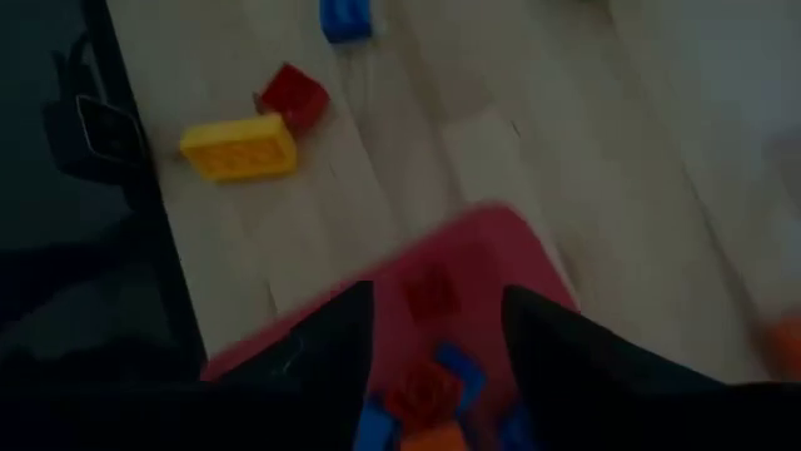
Prompt: To make the small blue brick near (448, 356) bump the yellow brick near (238, 149) by a sideways shove, should the shove go leftward or rightward, as the camera sees it?
(A) rightward (B) leftward
Response: (B) leftward

Prompt: Reading the image from left to right, which do you come to first, the yellow brick near (238, 149) or the small blue brick near (448, 356)?
(A) the small blue brick (B) the yellow brick
Response: (B) the yellow brick

